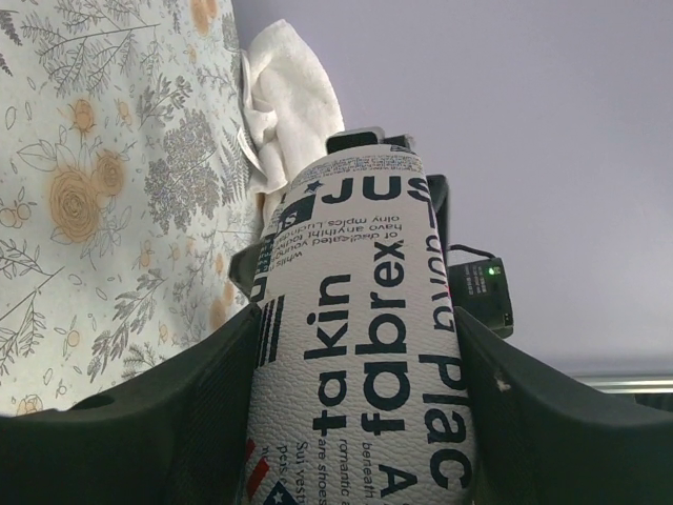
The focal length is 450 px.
Input: distance camera the tan lettered tube case at <360, 253>
In centimetres, please. Reply in plain English.
Output: I'd estimate 13.4cm.
Input: The spot at <16, 176> or the spot at <416, 135>: which one is farther away from the camera? Reply in plain English.
Output: The spot at <416, 135> is the farther one.
Input: Where along the depth axis is the spot at <157, 244>, counting from the camera? In centimetres, please. Reply in plain English.
Output: It's 36.0cm away.
